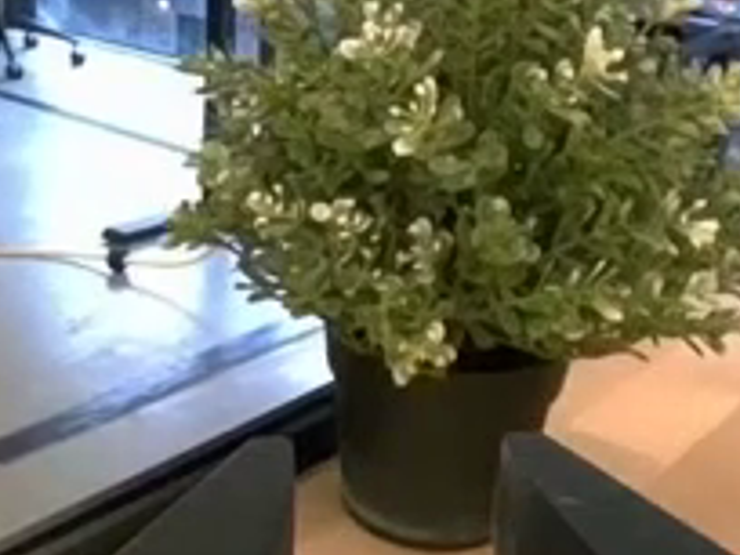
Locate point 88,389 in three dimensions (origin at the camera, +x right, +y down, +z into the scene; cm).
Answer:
(-53.9, 21.5, 221.2)

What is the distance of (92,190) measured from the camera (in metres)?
3.200

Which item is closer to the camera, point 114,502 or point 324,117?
point 324,117

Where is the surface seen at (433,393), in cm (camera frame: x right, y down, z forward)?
(1.9, 3.6, 37.0)

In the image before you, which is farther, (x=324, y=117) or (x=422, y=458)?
(x=422, y=458)

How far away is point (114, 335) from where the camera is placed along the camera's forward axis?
8.000 ft

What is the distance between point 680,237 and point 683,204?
12 millimetres

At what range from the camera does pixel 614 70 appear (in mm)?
330

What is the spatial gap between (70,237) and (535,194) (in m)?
2.645

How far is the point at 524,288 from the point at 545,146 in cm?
4.0

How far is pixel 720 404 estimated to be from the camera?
545 mm

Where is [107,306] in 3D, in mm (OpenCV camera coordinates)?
(-585, 65, 2570)

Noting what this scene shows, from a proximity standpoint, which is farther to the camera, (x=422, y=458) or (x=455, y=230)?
(x=422, y=458)

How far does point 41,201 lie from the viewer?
310.0 centimetres

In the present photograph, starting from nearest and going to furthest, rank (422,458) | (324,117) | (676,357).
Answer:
(324,117) → (422,458) → (676,357)

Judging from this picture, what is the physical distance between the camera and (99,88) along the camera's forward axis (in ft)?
12.819

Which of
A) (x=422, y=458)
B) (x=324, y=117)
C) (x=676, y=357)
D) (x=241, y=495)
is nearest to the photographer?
(x=241, y=495)

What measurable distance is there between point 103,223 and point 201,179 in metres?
2.695

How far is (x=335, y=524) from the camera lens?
421mm

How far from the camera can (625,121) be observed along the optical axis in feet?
1.107

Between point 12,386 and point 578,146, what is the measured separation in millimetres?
2029

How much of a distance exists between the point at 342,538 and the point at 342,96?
168 millimetres

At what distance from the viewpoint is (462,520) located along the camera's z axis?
0.410 m
